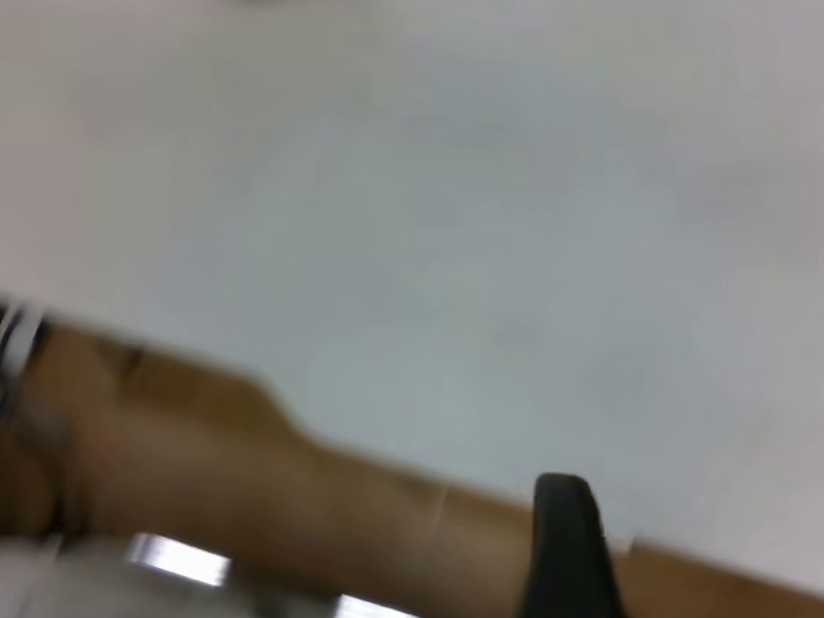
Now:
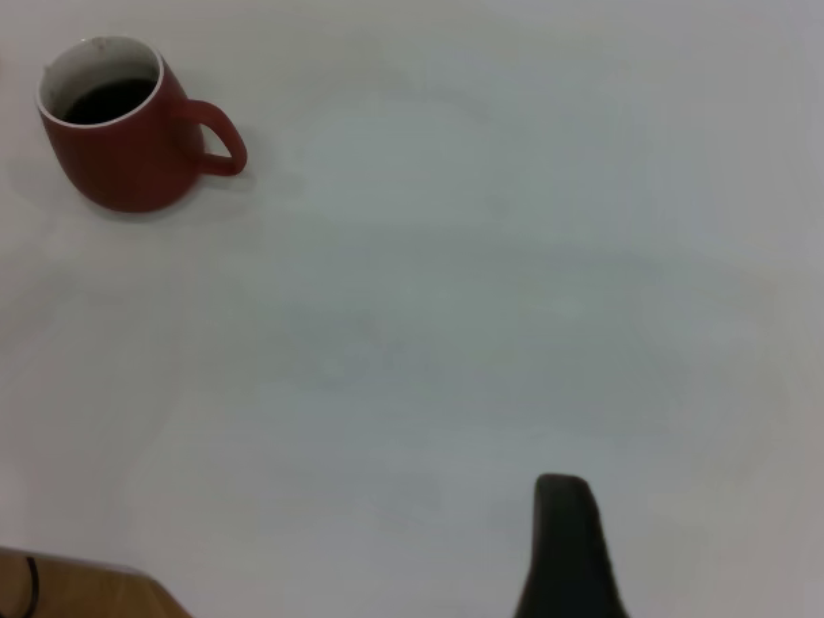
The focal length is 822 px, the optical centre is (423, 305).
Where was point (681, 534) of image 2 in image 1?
[790, 425]
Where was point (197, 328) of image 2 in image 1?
[317, 156]
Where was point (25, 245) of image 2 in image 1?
[148, 48]
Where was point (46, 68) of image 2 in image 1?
out of view
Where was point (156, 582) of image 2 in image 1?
[272, 402]
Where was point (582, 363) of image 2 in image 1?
[715, 236]
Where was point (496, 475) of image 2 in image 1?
[607, 343]
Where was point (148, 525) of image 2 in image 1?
[265, 349]
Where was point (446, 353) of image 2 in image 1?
[570, 209]
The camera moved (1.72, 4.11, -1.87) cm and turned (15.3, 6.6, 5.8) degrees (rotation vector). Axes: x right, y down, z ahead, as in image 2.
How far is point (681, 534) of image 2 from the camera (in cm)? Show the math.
Same point in image 1: (790, 425)
Lens distortion: small
Without the rotation = (790, 425) rotated by (-15.3, -6.6, -5.8) degrees = (724, 617)
Disparity in y = 617 - 534 = 83 px
Pixels from centre = 617 - 305 = 312 px
Depth = (focal length × move down - pixels from centre × move ahead) / disparity = (822 × 4.11 - 312 × (-1.87)) / 83 = (3378.42 - (-583.44)) / 83 = 3961.86 / 83 = 47.7 cm
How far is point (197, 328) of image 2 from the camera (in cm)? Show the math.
Same point in image 1: (317, 156)
Lens distortion: small
Without the rotation = (317, 156) rotated by (-15.3, -6.6, -5.8) degrees = (217, 393)
Disparity in y = 393 - 328 = 65 px
Pixels from centre = 393 - 305 = 88 px
Depth = (focal length × move down - pixels from centre × move ahead) / disparity = (822 × 4.11 - 88 × (-1.87)) / 65 = (3378.42 - (-164.56)) / 65 = 3542.98 / 65 = 54.5 cm
